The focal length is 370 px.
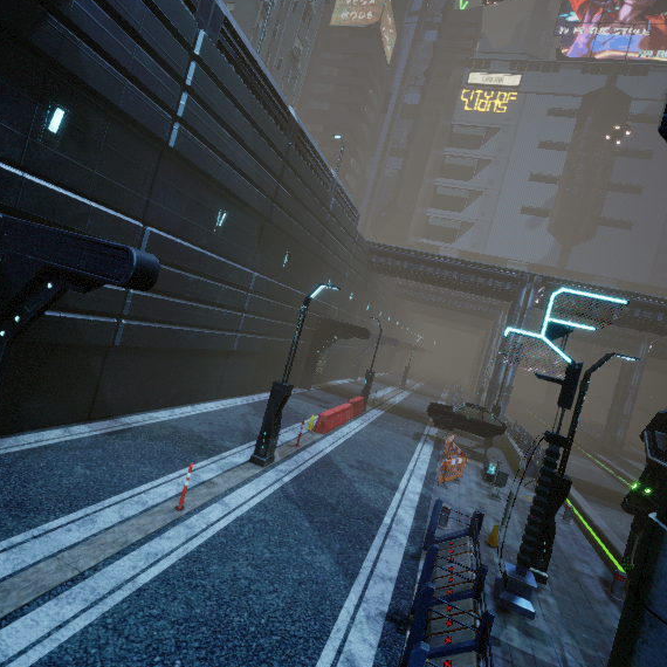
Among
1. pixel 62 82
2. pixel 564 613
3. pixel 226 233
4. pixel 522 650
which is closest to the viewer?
pixel 522 650

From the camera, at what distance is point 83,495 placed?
25.2 feet

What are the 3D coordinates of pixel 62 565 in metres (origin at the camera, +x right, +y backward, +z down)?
(-4.03, -5.82, 3.47)

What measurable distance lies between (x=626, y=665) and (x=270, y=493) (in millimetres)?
7903

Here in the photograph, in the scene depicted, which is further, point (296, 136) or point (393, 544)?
point (296, 136)

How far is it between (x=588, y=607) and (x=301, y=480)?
7340mm

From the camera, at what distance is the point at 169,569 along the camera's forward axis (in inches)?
247

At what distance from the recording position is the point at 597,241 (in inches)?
2385

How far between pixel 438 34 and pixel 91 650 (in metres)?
88.5

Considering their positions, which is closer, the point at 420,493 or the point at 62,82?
the point at 62,82

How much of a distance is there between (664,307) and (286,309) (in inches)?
990

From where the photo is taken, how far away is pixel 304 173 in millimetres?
18444

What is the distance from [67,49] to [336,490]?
12.3 m

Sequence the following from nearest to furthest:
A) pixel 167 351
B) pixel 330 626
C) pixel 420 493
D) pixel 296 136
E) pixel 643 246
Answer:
pixel 330 626 → pixel 420 493 → pixel 167 351 → pixel 296 136 → pixel 643 246

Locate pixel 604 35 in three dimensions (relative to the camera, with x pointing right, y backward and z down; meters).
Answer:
(46.86, -62.10, -51.46)

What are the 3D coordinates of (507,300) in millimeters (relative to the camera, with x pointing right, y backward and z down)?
(13839, -29142, -2657)

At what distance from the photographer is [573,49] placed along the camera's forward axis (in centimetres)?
6350

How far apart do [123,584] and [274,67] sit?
44.0m

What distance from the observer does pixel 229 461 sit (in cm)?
1094

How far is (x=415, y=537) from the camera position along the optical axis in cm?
929

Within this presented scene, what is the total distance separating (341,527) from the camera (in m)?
8.90

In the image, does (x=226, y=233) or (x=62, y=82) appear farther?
(x=226, y=233)

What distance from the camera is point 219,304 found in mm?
15105
